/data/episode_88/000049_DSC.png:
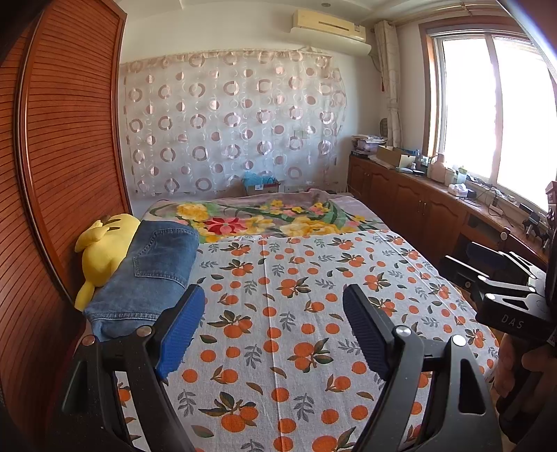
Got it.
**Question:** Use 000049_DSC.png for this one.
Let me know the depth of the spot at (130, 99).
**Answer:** Roughly 1.419 m.

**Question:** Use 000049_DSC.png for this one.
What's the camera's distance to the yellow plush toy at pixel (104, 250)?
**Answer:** Roughly 0.542 m.

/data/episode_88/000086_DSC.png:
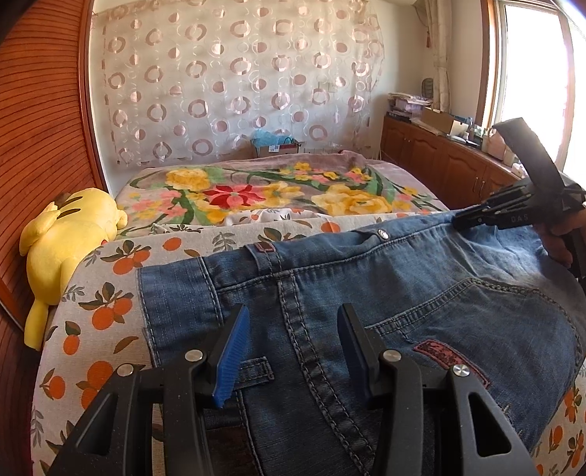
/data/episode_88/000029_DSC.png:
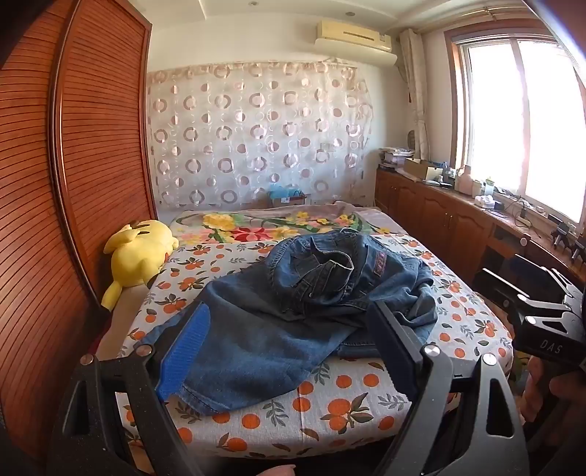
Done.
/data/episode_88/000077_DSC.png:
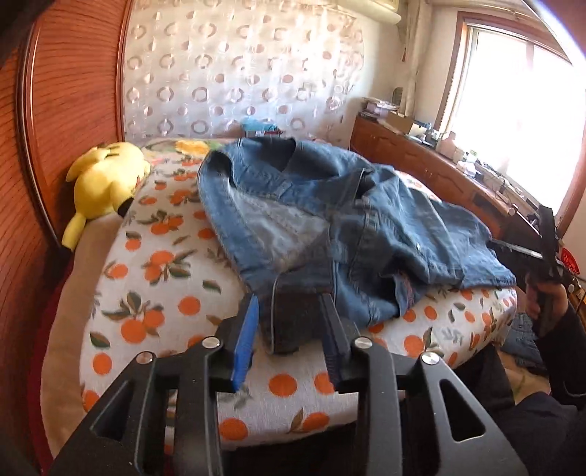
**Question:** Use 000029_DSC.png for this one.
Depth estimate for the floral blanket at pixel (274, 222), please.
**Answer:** Roughly 1.372 m.

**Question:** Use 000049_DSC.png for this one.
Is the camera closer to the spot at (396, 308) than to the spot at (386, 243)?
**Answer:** Yes.

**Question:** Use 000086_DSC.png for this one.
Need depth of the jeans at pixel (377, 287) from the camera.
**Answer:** Roughly 0.148 m.

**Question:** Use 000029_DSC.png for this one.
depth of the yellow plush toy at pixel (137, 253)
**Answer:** Roughly 0.659 m.

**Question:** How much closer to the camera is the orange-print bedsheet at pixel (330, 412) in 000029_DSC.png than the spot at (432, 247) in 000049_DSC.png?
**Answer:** 1.052 m.

